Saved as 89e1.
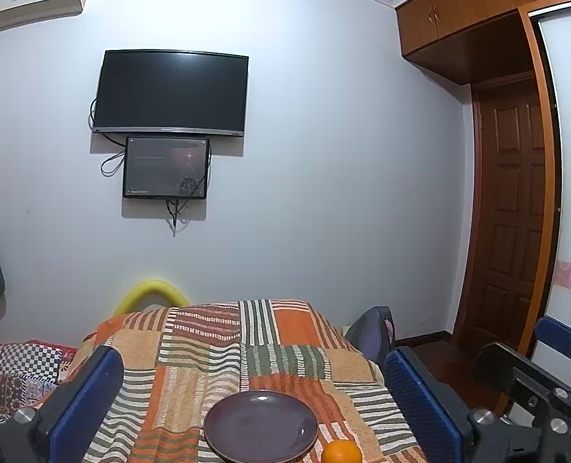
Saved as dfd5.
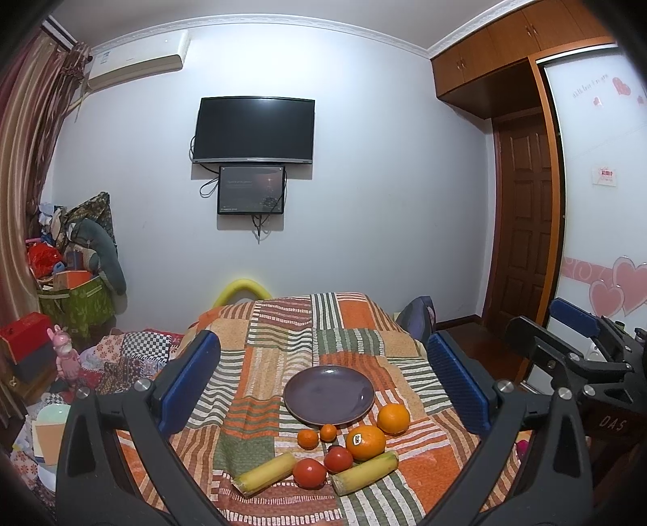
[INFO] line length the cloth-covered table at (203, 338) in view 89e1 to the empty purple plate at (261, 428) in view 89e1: 1.0 ft
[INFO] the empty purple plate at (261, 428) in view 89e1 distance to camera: 1.5 ft
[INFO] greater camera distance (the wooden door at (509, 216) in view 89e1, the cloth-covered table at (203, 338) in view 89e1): the wooden door
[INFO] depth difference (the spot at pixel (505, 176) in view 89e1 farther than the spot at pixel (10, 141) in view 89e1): 2.2 ft
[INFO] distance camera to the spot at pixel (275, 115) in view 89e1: 5.1 ft
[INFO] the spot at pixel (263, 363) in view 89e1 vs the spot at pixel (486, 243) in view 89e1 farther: the spot at pixel (486, 243) in view 89e1
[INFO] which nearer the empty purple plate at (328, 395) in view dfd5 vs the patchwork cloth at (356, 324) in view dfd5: the empty purple plate
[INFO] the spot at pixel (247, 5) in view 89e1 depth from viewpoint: 4.7 ft
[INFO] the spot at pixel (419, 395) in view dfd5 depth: 1.5 ft
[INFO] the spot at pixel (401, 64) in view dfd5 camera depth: 4.8 ft
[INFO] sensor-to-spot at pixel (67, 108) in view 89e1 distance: 3.9 ft
